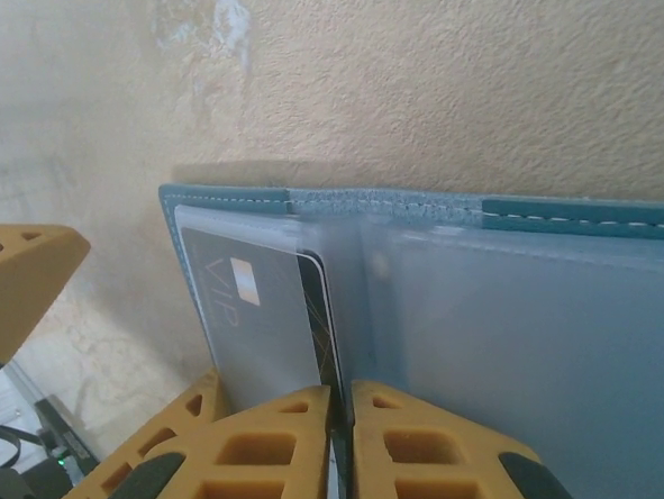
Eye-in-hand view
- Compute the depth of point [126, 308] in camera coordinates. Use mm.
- 205 millimeters
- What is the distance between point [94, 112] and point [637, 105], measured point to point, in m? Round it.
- 0.17 meters
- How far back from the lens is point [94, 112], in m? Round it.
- 0.16 meters
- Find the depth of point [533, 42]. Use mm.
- 60 millimeters
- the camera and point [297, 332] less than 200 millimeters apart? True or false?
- true
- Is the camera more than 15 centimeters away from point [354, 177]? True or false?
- false
